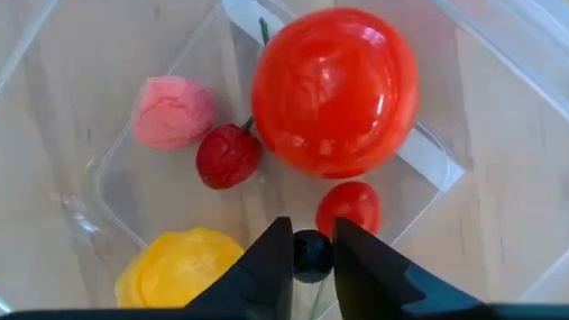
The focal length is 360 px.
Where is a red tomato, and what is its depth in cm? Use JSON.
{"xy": [336, 89], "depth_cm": 10.7}
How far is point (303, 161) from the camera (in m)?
0.121
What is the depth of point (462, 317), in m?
0.040
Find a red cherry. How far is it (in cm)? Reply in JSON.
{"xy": [228, 157], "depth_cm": 13.3}
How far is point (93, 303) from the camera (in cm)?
16.8
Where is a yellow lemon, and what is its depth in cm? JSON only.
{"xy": [189, 257], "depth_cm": 12.9}
